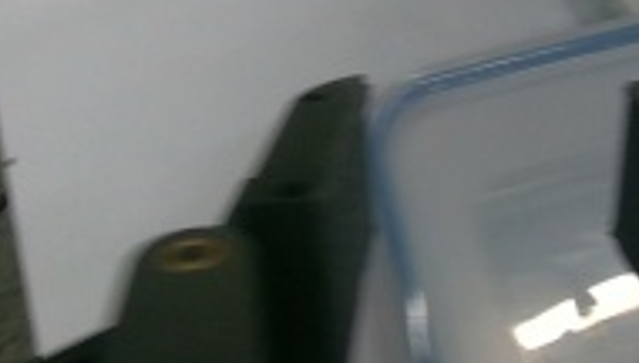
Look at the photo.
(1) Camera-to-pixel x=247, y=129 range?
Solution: about 23.9 centimeters
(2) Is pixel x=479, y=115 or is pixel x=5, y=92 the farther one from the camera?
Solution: pixel x=5, y=92
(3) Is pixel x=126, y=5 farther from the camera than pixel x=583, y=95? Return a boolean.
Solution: true
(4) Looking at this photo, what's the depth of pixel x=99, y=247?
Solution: about 23.1 centimeters
